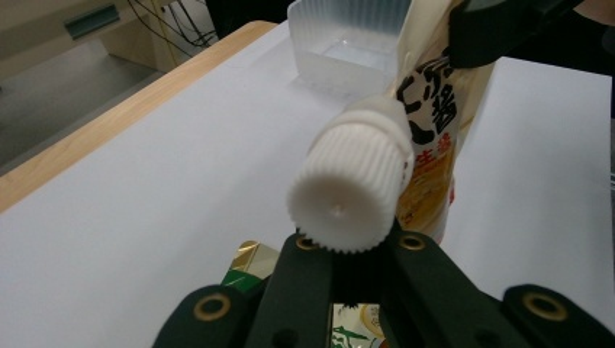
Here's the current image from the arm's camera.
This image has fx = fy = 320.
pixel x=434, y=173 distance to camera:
15 cm
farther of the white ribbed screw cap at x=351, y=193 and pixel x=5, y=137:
pixel x=5, y=137
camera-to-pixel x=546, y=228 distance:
27 cm
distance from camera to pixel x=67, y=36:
117 cm
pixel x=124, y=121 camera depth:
43 cm
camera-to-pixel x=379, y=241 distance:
7 cm
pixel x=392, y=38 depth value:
48 cm
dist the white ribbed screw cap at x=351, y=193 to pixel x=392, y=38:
48 cm
